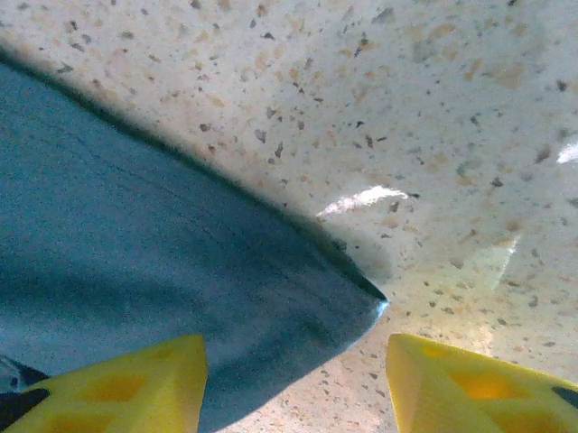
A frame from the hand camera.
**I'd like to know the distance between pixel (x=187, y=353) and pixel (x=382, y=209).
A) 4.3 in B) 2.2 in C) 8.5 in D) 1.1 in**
B)

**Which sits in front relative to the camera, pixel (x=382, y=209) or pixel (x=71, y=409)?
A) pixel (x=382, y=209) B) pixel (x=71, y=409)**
B)

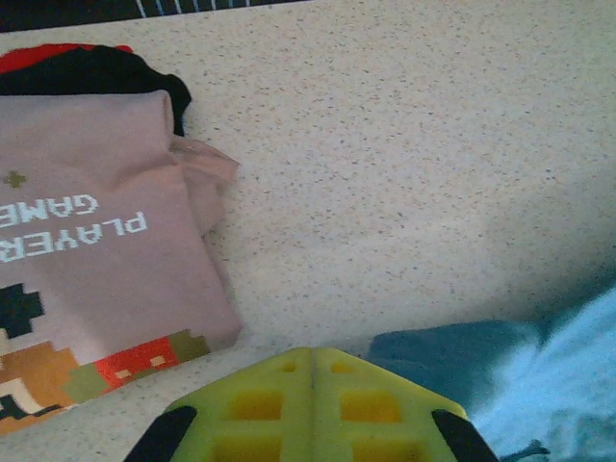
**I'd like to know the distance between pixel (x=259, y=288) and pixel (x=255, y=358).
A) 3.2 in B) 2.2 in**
B)

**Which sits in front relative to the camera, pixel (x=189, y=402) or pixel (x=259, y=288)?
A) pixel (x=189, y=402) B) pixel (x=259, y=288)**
A)

